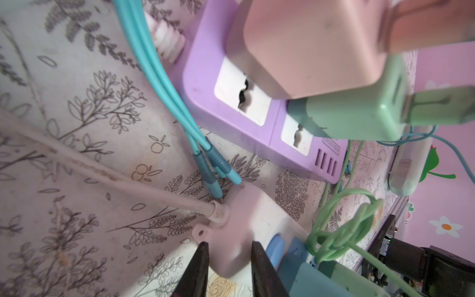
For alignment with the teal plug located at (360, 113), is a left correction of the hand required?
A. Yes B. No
B
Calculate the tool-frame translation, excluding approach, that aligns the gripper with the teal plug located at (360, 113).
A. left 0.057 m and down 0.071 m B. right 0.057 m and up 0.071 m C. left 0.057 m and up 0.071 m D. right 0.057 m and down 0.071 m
B
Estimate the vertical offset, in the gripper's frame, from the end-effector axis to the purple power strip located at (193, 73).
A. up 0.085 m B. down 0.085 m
A
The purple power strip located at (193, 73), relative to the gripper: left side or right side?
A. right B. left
B
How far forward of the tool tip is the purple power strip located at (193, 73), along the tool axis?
0.012 m
